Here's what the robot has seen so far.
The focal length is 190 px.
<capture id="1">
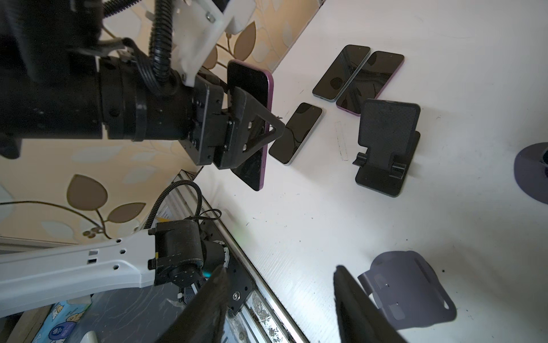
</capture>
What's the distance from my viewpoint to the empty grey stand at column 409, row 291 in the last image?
19.1 cm
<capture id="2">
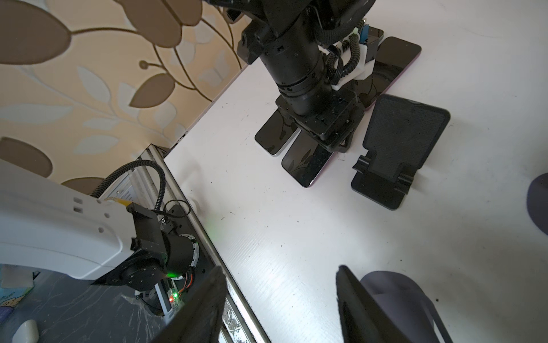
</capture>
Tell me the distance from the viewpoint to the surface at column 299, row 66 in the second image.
19.8 cm
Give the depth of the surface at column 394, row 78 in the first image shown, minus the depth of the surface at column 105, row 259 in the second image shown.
17.5 cm
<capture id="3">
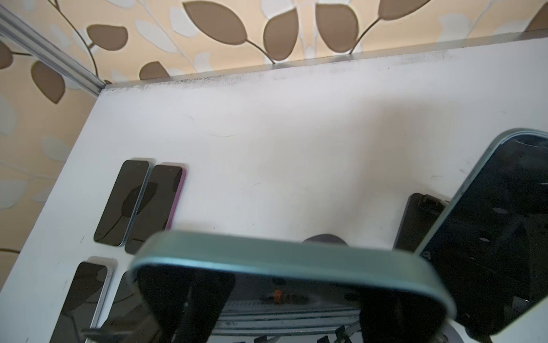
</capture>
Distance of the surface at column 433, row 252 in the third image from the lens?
15.4 cm
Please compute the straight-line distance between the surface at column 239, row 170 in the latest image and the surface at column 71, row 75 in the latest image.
48.6 cm
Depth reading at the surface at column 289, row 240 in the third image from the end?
35.7 cm
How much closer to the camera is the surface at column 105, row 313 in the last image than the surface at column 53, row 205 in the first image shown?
15.1 cm
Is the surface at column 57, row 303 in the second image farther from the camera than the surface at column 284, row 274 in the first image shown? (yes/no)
yes
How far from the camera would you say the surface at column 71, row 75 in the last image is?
45.5 cm
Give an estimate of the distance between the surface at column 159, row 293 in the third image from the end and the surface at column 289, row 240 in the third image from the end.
32.9 cm
